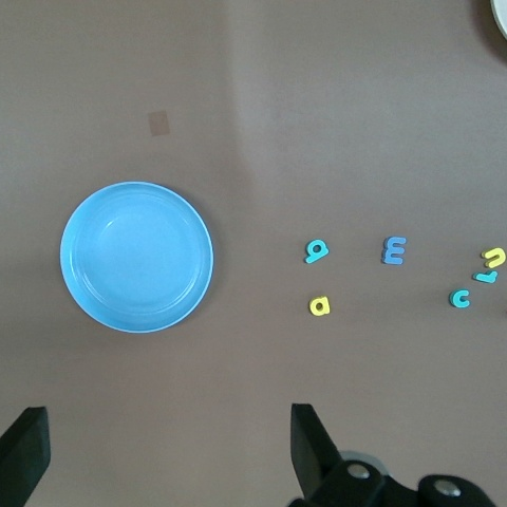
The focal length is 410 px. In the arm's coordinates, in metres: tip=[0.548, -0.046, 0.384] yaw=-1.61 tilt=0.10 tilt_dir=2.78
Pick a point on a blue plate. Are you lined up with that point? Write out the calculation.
Blue plate: pixel (136, 248)
Going straight down, the gripper lands at: (199, 251)
Error right in the picture ≈ -0.083 m
Error up in the picture ≈ 0.004 m
Picture right, in the arm's axes = (cos(yaw), sin(yaw)) = (cos(-1.61), sin(-1.61)) = (-0.039, -0.999)
Picture up, in the arm's axes = (-sin(yaw), cos(yaw)) = (0.999, -0.039)
Move = error right × picture right + error up × picture up = -0.083 × (-0.039, -0.999) + 0.004 × (0.999, -0.039) = (0.007, 0.083) m
Target = tip + move = (0.548, -0.046) + (0.007, 0.083) = (0.555, 0.037) m
Length of the move = √(0.007² + 0.083²) = 0.083 m
Lined up (within 0.02 m)? 0.083 ≥ 0.02, so no
